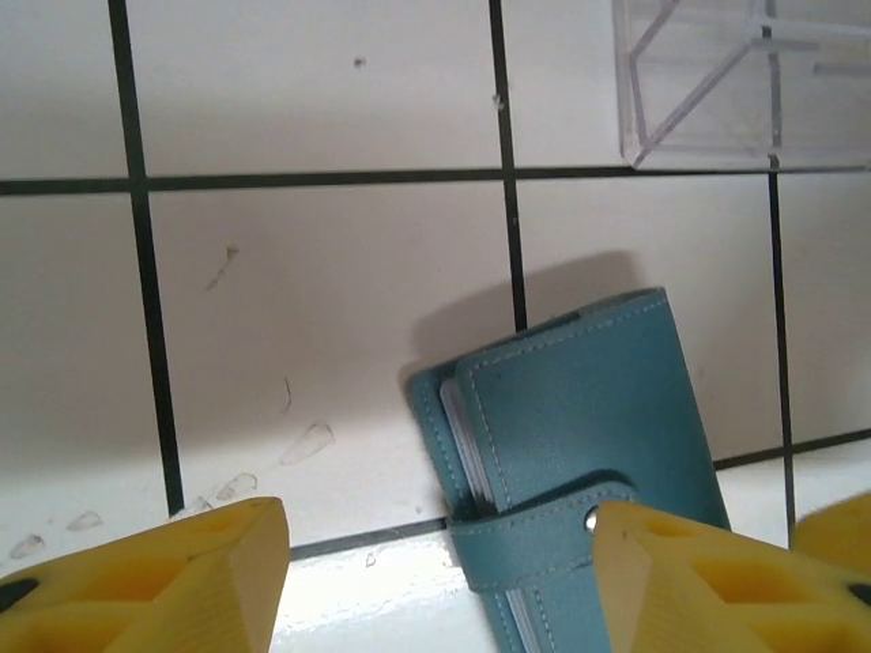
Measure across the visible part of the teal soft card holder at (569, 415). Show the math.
True size: about 7.8 cm
Edge pixels: (448, 523), (706, 446)
Size in the image = sqrt((706 - 448)^2 + (523 - 446)^2) = 269 px
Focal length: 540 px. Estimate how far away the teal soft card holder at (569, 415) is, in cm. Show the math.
Distance = focal length * true size / size in the image = 540 * 7.8 / 269 = 15.7 cm
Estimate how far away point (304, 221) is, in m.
0.144
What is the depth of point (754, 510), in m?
0.188
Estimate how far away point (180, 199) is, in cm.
13.5
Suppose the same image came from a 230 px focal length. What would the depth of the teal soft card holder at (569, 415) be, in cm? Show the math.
Distance = focal length * true size / size in the image = 230 * 7.8 / 269 = 6.7 cm
